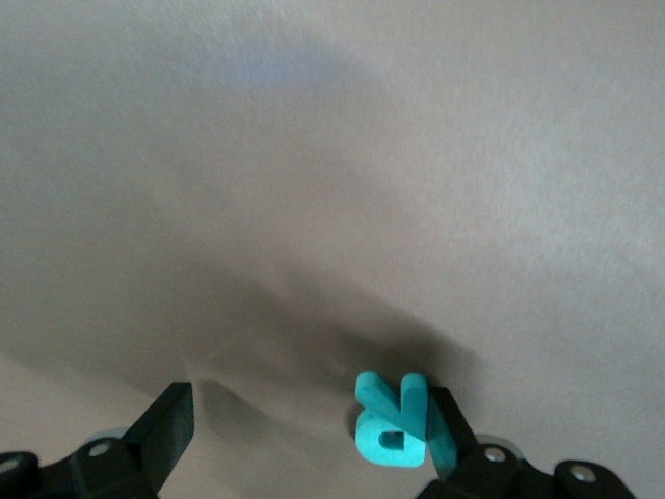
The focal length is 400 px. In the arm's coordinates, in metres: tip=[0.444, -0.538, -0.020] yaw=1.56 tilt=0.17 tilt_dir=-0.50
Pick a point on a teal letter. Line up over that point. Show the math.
Teal letter: pixel (390, 424)
Spot straight below the gripper: (310, 406)
Offset right in the picture ≈ 0.031 m
Offset up in the picture ≈ 0.007 m (as if seen from straight overhead; perspective puts the point's pixel below the landing spot)
Picture right, in the arm's axes = (cos(yaw), sin(yaw)) = (cos(1.56), sin(1.56)) = (0.011, 1.000)
Picture up, in the arm's axes = (-sin(yaw), cos(yaw)) = (-1.000, 0.011)
Move = offset right · picture right + offset up · picture up = 0.031 · (0.011, 1.000) + 0.007 · (-1.000, 0.011) = (-0.007, 0.031) m
New position = tip + move = (0.444, -0.538) + (-0.007, 0.031) = (0.437, -0.507) m
Distance to move = √((-0.007)² + 0.031²) = 0.032 m
Lined up before moving (within 0.02 m)? 0.032 ≥ 0.02, so no
